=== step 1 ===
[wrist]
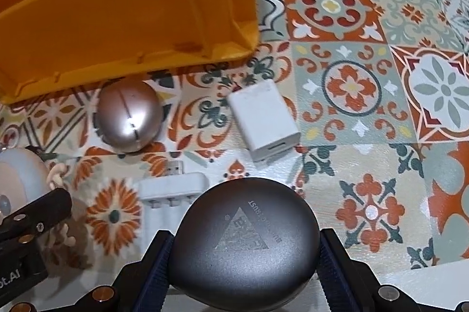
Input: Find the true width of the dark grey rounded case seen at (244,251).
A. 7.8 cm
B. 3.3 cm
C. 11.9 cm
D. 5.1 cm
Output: D
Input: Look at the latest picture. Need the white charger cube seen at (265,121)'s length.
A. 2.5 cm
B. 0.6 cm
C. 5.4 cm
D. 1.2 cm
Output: C
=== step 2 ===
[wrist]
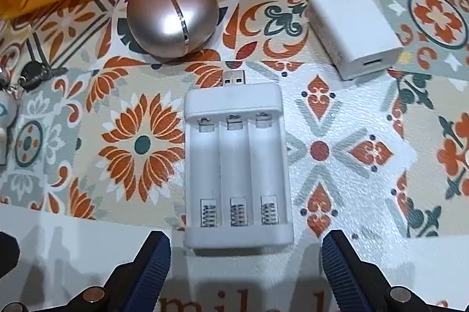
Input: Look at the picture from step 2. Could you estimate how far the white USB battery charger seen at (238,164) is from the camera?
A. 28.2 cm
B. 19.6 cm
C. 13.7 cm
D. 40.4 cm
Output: C
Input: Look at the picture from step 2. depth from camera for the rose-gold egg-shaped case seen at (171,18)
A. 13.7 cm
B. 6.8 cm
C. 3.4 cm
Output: A
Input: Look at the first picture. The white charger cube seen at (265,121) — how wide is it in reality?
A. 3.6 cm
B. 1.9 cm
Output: A
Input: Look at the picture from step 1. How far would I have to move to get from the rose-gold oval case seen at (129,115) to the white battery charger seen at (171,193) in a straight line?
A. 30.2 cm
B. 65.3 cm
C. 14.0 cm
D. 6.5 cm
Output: D
